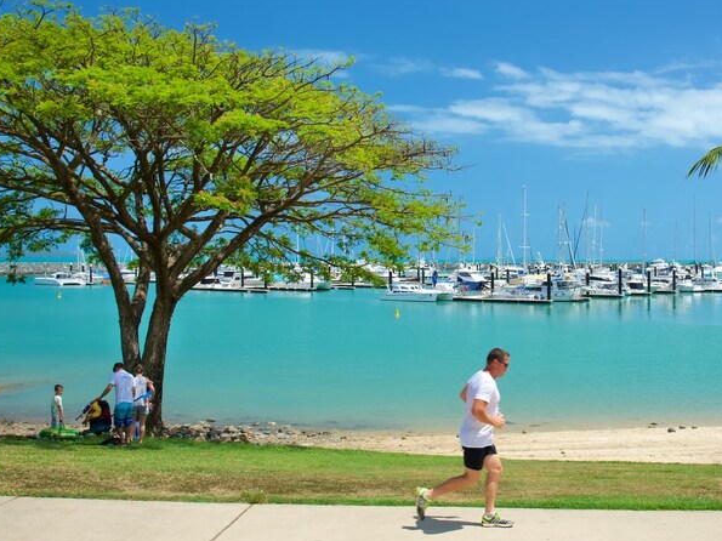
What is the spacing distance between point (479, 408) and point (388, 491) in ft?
8.44

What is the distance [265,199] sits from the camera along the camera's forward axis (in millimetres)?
17513

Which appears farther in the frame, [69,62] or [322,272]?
[322,272]

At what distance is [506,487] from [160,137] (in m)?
9.63

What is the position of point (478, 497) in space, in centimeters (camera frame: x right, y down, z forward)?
(125, 242, 907)

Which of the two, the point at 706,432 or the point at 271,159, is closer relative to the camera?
the point at 271,159

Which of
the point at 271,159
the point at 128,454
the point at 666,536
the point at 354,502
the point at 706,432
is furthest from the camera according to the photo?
the point at 706,432

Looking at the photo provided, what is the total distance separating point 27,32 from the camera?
52.6ft

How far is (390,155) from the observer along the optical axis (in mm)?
17203

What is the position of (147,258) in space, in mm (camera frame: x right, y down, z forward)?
(-4584, -251, 19362)

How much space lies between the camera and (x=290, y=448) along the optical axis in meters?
18.0

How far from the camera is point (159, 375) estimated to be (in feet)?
62.7

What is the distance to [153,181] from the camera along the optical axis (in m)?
18.1

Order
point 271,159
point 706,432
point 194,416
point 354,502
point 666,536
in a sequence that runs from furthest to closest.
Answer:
point 194,416 → point 706,432 → point 271,159 → point 354,502 → point 666,536

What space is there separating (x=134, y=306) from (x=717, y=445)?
562 inches

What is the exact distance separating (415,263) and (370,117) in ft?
10.7

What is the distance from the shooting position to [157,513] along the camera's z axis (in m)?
8.56

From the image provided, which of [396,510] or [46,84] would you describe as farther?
[46,84]

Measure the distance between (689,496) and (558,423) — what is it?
17.8 meters

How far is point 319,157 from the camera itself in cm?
1751

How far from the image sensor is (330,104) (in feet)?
56.1

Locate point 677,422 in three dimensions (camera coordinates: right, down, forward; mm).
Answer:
(9978, 4819, 26264)

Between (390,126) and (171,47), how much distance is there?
4.52 meters
